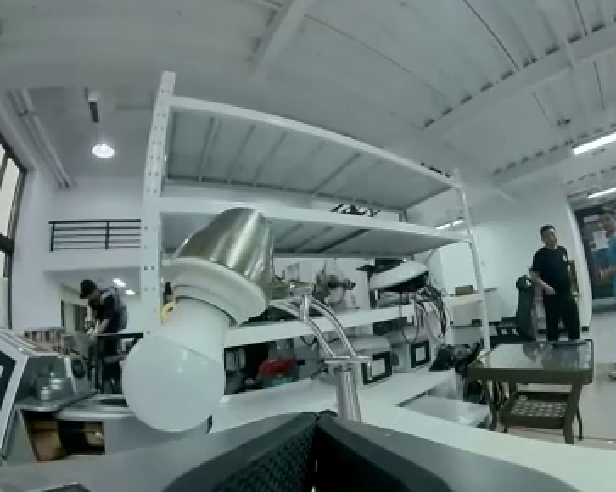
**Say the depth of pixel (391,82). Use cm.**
About 201.8 cm.

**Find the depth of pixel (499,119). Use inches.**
About 93.6 in.

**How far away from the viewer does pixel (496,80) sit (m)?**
About 1.859 m.

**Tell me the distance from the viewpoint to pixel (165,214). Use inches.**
About 29.3 in.

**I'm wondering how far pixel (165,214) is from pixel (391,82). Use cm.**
About 216.8 cm.

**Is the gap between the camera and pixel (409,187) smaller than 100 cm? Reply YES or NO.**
NO.

